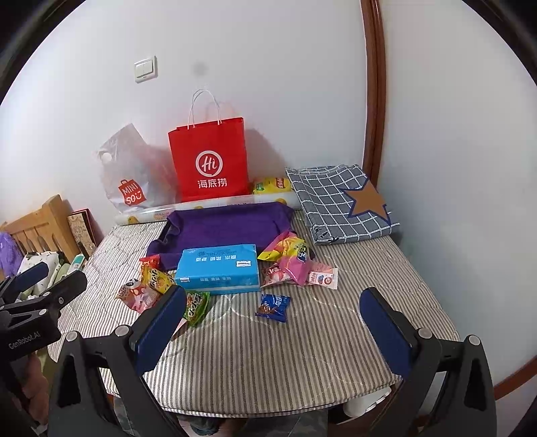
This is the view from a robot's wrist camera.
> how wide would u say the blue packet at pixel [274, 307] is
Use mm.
Approx. 47 mm.
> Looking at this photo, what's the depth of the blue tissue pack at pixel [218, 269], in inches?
Approx. 14.0 in.
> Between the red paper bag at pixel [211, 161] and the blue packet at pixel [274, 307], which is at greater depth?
The red paper bag.
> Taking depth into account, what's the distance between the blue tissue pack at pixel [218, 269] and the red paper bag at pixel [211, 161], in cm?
Approx. 36.1 cm.
